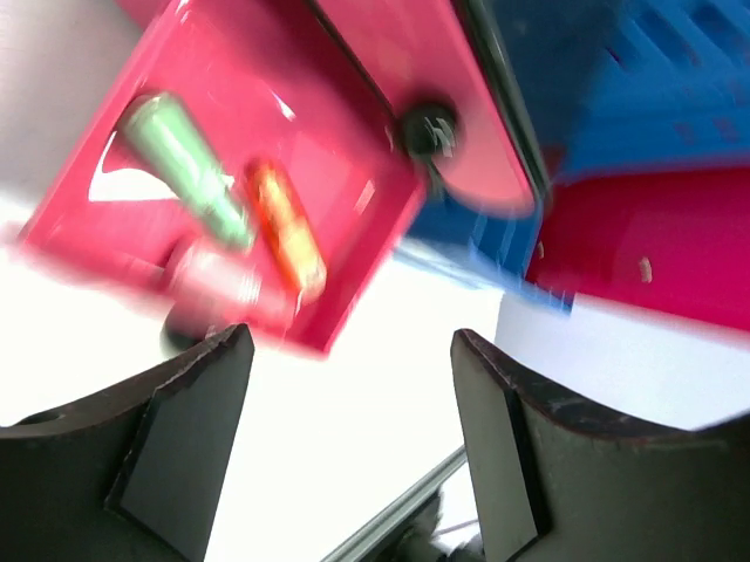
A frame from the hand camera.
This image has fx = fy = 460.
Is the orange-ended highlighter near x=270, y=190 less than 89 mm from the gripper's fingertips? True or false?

false

